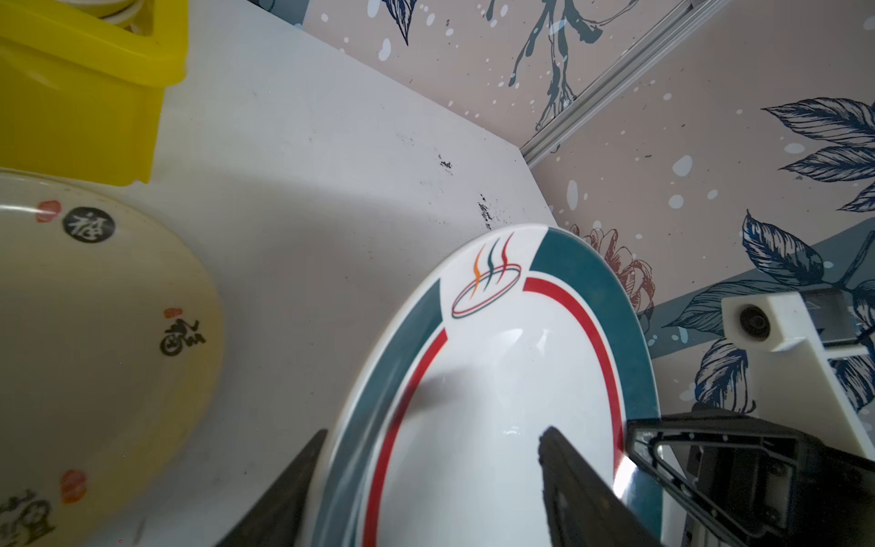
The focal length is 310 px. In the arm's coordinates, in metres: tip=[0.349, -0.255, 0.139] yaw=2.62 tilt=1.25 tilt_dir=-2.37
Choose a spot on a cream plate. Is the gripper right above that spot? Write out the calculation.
Cream plate: pixel (110, 312)
Where the gripper would land: (408, 452)
Offset right in the image ~ -0.105 m
Offset up in the image ~ 0.061 m
Image right, in the arm's axes = (cos(yaw), sin(yaw)) = (cos(2.62), sin(2.62)) = (-0.867, 0.498)
Image up, in the arm's axes = (-sin(yaw), cos(yaw)) = (-0.498, -0.867)
Move = offset right * image right + offset up * image up = -0.105 * (-0.867, 0.498) + 0.061 * (-0.498, -0.867) = (0.061, -0.105) m
Goal = tip + move = (0.349, -0.255) + (0.061, -0.105) = (0.410, -0.360) m
Length of the move = sqrt(0.061**2 + (-0.105)**2) = 0.121 m
Lined up (within 0.02 m)? 0.121 >= 0.02, so no
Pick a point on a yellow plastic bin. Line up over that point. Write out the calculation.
Yellow plastic bin: pixel (86, 76)
Where the gripper would land: (408, 452)
Offset right in the image ~ -0.142 m
Offset up in the image ~ 0.115 m
Image right, in the arm's axes = (cos(yaw), sin(yaw)) = (cos(2.62), sin(2.62)) = (-0.867, 0.498)
Image up, in the arm's axes = (-sin(yaw), cos(yaw)) = (-0.498, -0.867)
Move = offset right * image right + offset up * image up = -0.142 * (-0.867, 0.498) + 0.115 * (-0.498, -0.867) = (0.066, -0.170) m
Goal = tip + move = (0.349, -0.255) + (0.066, -0.170) = (0.415, -0.425) m
Length of the move = sqrt(0.066**2 + (-0.170)**2) = 0.182 m
Lined up before moving (within 0.02 m)? 0.182 >= 0.02, so no
